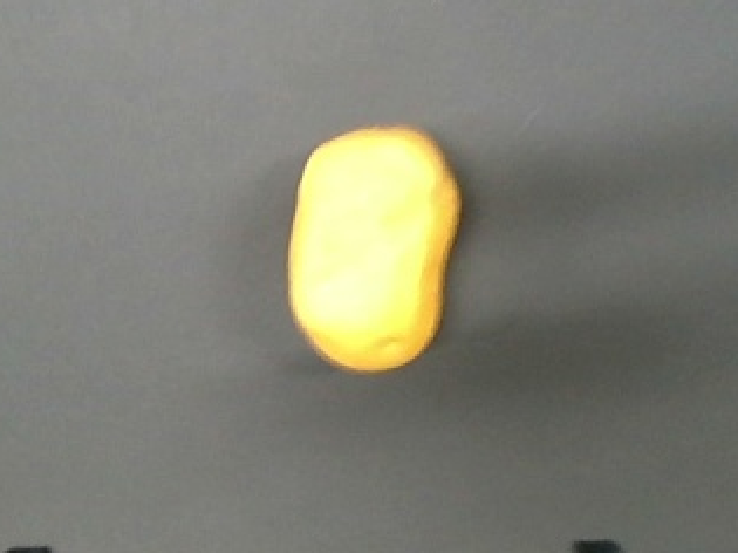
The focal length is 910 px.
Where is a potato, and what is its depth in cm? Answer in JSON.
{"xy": [373, 249], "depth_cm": 32.4}
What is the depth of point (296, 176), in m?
0.358
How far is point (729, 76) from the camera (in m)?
0.346
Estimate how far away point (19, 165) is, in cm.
35.7
